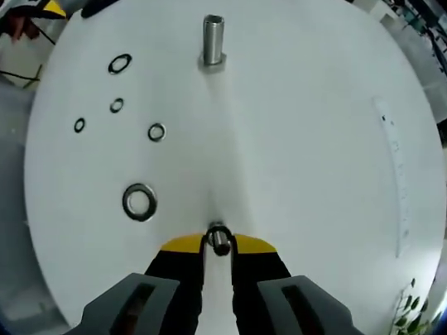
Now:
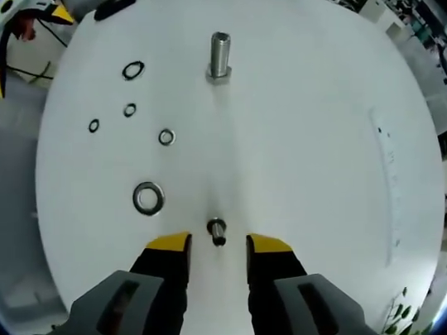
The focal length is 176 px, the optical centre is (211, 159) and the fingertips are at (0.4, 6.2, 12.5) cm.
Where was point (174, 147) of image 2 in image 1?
[166, 143]
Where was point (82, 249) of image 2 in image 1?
[75, 258]
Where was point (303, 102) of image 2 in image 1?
[303, 90]
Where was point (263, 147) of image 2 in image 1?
[264, 139]
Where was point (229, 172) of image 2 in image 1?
[228, 168]
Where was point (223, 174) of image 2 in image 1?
[222, 170]
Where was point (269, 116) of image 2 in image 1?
[269, 105]
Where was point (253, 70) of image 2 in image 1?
[249, 58]
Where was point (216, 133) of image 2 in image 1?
[211, 126]
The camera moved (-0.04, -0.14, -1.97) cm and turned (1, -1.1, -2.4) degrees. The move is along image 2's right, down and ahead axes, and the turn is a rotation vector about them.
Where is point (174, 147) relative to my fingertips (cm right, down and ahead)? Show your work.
In image 1: (166, 143)
Lens distortion: small
With the camera's turn undone = (166, 143) rotated by (-1, 1.1, 2.4) degrees = (170, 144)
Parallax in x = 170 - 174 = -4 px, too small to triangulate
Depth ≈ 18.5 cm
Right of the camera = (x - centre x) · depth / focal length = (174 - 211) · 18.5 / 176 = -3.9 cm
Down from the camera = (y - centre y) · depth / focal length = (147 - 159) · 18.5 / 176 = -1.3 cm
From the fingertips = (right, down, depth) - fingertips = (-3.9, -1.3, 18.5) - (0.4, 6.2, 12.5) = (-4.3, -7.5, 6.0) cm
Between the fingers? no
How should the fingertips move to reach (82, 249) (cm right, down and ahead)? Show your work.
In image 1: (75, 258)
Lens distortion: too large to triangulate
Depth ≈ 15.7 cm
Right of the camera ≈ -16.5 cm
Down from the camera ≈ 11.5 cm
From the fingertips = (right, down, depth) - fingertips = (-16.5, 11.5, 15.7) - (0.4, 6.2, 12.5) = (-16.9, 5.3, 3.2) cm
Between the fingers? no
